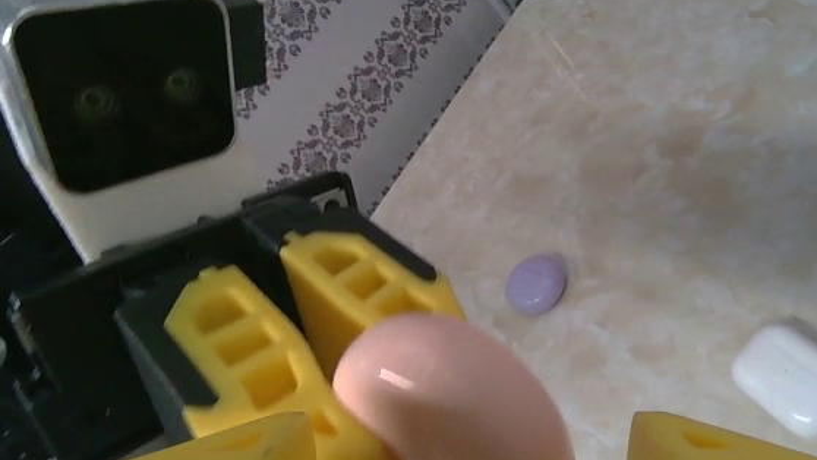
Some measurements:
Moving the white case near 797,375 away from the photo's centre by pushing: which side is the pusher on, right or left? left
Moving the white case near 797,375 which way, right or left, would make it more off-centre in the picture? right
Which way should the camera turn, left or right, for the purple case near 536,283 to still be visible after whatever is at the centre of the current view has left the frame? right
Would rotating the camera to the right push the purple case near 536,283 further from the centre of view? no
